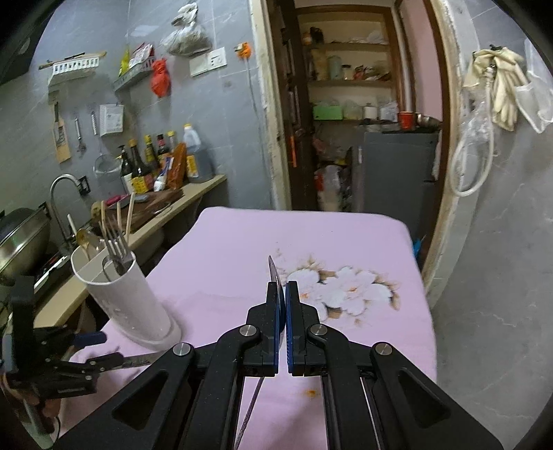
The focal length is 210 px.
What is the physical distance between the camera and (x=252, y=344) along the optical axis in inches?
2.85

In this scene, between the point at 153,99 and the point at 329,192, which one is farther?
the point at 329,192

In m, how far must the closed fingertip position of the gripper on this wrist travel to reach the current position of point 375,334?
0.168

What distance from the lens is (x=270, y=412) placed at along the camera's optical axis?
15.4cm

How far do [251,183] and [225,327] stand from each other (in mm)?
684

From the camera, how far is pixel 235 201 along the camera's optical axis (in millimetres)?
918

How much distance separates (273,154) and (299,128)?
77.1cm

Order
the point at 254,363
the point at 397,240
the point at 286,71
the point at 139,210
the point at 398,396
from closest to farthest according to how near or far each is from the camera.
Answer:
the point at 398,396 < the point at 254,363 < the point at 397,240 < the point at 139,210 < the point at 286,71

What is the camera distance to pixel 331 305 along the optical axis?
26.8 cm

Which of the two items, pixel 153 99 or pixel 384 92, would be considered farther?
pixel 384 92

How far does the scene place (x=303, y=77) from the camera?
48.86 inches

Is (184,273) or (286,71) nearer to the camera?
(184,273)

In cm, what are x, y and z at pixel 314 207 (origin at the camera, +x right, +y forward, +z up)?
(30.1, 172.6, 21.2)

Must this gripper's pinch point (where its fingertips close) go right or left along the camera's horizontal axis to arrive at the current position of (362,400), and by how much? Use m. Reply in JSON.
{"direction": "right", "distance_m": 0.022}

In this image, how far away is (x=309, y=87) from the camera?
1.634 m

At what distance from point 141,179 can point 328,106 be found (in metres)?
1.541

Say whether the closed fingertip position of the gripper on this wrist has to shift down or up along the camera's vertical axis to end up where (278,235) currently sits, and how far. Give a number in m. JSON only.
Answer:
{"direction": "up", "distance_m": 0.034}

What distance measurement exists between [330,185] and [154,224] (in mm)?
1382

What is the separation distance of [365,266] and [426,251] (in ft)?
2.570

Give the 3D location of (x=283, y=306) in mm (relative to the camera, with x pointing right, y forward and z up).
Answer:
(3, 105, -37)

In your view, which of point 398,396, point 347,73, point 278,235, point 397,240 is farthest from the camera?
point 347,73

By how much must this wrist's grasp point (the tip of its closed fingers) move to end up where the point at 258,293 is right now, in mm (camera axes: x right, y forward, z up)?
(-31, 173, -51)

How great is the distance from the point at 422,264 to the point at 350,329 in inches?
35.71

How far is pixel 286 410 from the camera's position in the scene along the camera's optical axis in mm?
155

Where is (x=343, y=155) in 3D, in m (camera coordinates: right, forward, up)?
(0.563, 1.680, 0.669)

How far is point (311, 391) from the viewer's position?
17.0cm

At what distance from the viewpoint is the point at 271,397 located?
169 millimetres
